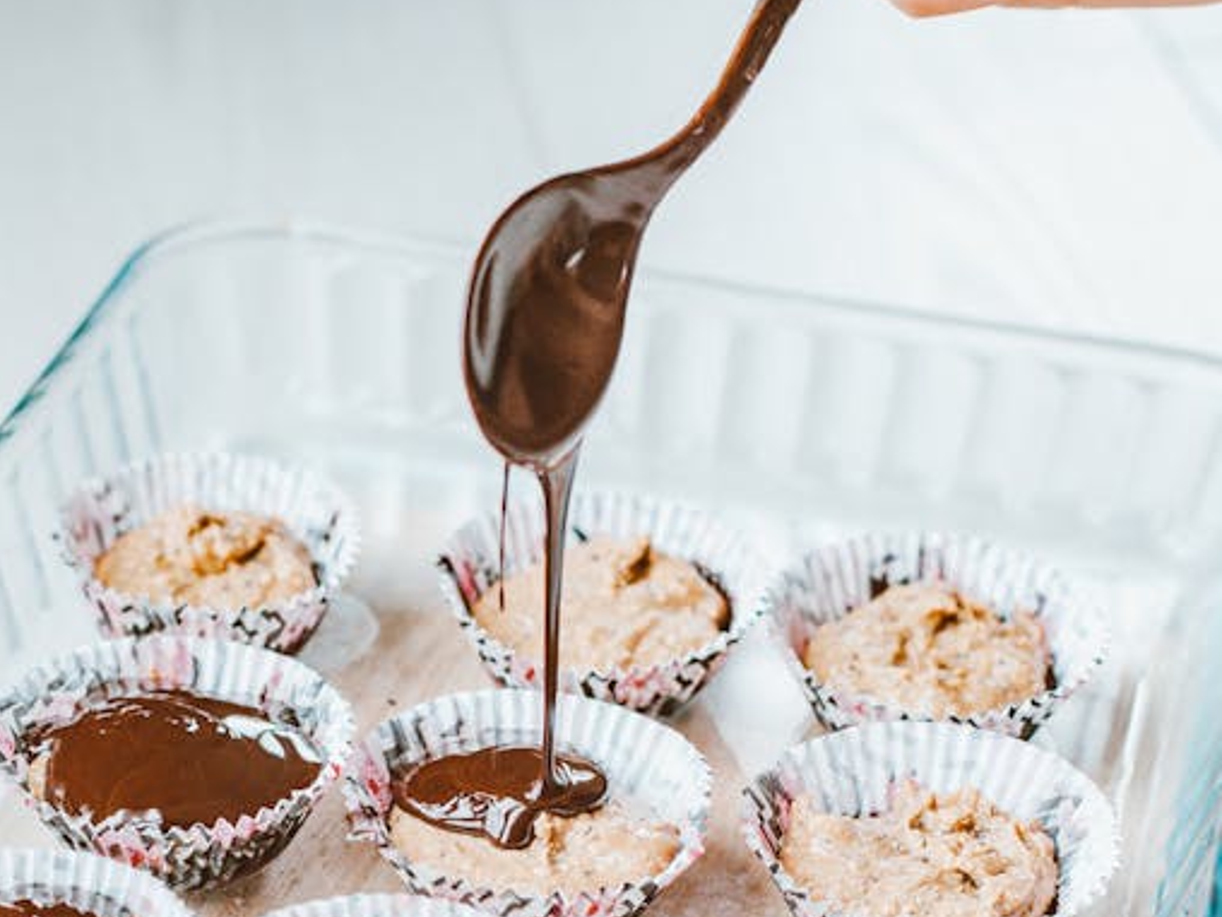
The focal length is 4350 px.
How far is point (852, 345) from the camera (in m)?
0.885
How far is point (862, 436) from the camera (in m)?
0.894
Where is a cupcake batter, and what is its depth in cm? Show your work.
Pixel: (922, 865)
Edge pixels: (780, 850), (1057, 874)
Size in pixels = √((1057 − 780)² + (874 − 850)²) = 278 px
Physical size ≈ 5.0 cm
Depth = focal length × physical size ÷ size in pixels = 4350 × 5.0 ÷ 278 = 78.2 cm
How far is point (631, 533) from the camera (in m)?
0.869
